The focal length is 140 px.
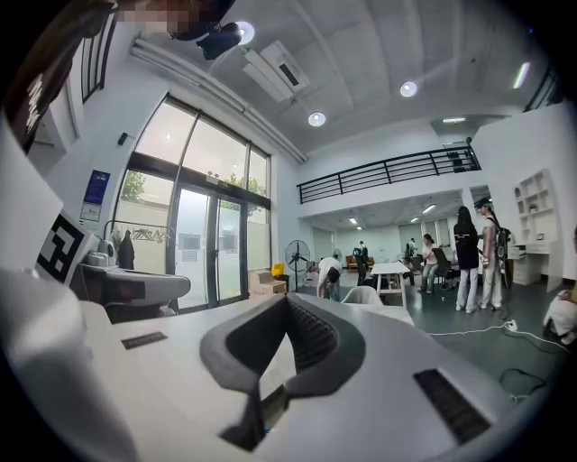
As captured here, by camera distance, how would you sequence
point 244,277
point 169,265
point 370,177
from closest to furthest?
point 169,265 < point 244,277 < point 370,177

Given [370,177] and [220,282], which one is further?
[370,177]

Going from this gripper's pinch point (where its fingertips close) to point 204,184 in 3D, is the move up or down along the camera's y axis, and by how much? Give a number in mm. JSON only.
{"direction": "up", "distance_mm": 932}

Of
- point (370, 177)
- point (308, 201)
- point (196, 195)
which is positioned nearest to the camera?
point (196, 195)

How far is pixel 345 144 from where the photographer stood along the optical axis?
4077 millimetres

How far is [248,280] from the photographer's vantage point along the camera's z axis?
117.21 inches

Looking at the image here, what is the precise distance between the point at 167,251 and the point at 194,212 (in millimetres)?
855

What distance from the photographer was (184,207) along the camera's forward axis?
2094 millimetres

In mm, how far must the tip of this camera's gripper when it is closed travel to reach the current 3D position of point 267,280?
3049

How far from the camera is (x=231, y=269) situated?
2.722m

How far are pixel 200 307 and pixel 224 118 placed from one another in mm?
4307

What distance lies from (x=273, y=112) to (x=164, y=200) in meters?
4.354

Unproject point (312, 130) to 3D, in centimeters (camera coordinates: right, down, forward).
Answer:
(89.0, -383.0, 460.2)

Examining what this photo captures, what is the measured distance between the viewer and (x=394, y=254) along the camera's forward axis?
5488 millimetres

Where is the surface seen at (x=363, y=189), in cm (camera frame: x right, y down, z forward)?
(211.8, -109.5, 352.2)

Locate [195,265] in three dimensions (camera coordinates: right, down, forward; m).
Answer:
(-1.704, 0.677, 2.118)

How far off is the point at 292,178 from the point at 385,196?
10.323ft

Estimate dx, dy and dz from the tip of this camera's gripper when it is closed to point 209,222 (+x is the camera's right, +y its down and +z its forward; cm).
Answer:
(-159.4, -17.0, 238.0)

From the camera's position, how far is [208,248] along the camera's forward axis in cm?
239.1

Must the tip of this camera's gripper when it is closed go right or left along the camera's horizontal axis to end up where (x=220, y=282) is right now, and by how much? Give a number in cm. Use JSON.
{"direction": "left", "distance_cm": 138.6}

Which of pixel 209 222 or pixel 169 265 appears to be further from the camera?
pixel 209 222

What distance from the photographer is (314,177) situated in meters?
4.686

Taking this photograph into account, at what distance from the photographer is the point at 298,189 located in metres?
5.013

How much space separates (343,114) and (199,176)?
16.548ft

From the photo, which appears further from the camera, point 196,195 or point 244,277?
point 244,277

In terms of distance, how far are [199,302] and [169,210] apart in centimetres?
171.9

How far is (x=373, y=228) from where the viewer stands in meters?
6.238
